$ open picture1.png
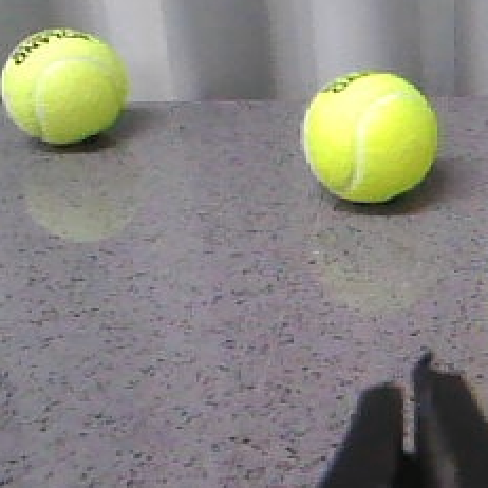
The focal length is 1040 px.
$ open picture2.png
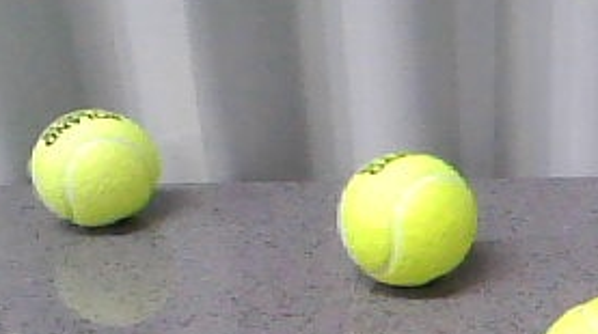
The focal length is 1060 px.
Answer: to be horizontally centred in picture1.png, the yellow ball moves left.
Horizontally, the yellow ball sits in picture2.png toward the right.
